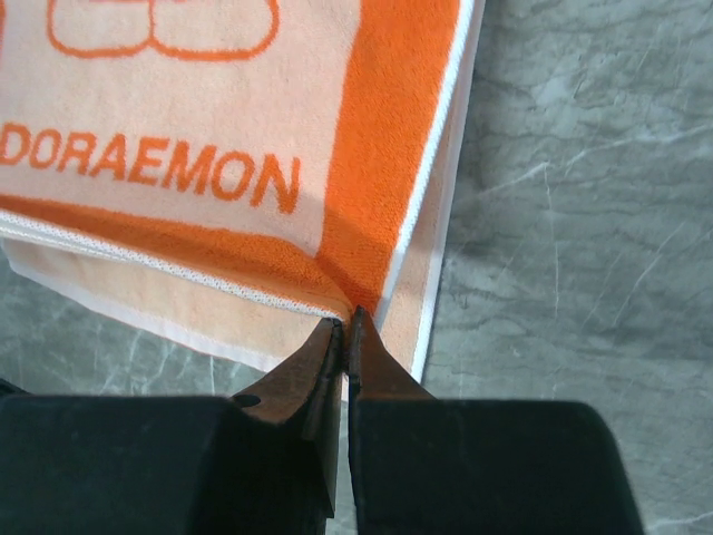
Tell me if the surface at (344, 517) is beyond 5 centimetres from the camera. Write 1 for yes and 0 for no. 1
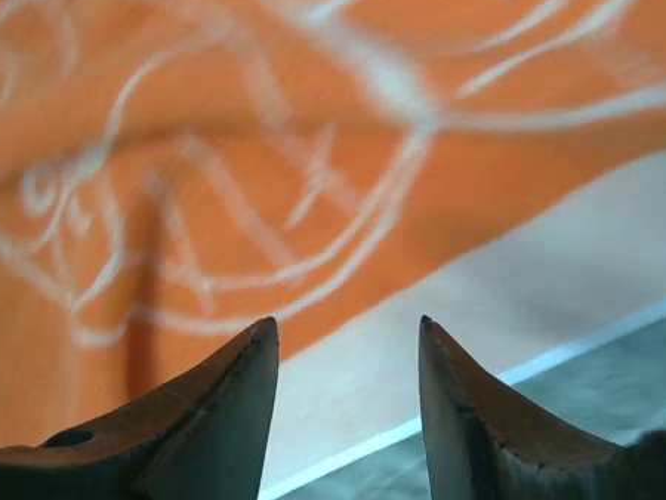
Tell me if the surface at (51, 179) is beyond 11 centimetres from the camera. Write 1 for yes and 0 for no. 1
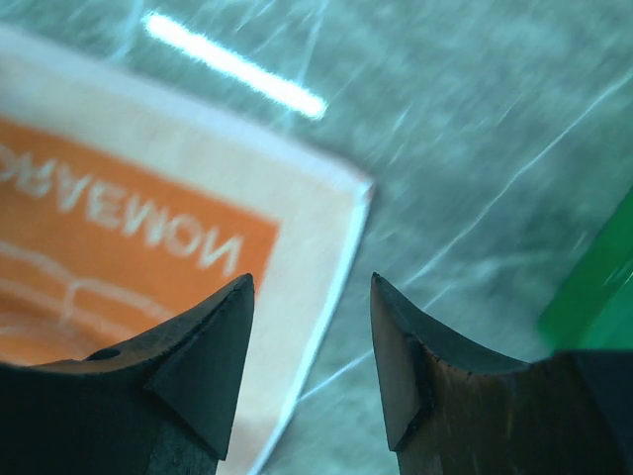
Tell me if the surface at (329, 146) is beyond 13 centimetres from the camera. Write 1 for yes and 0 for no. 1
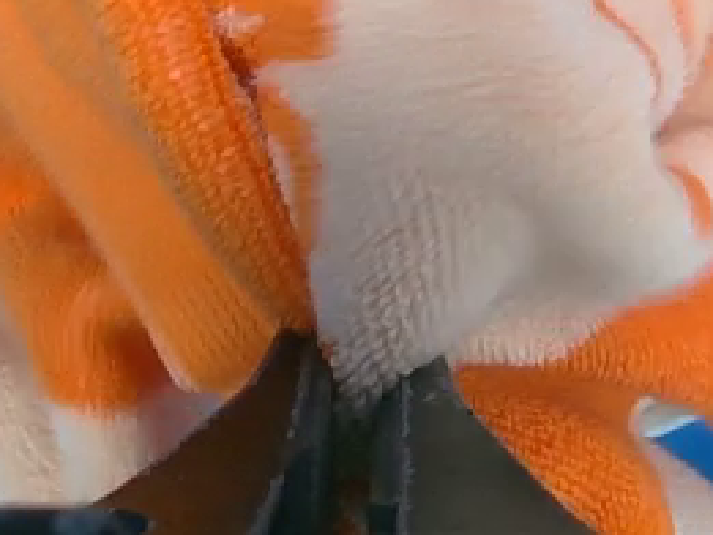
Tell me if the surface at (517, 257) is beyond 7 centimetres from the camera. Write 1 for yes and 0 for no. 1
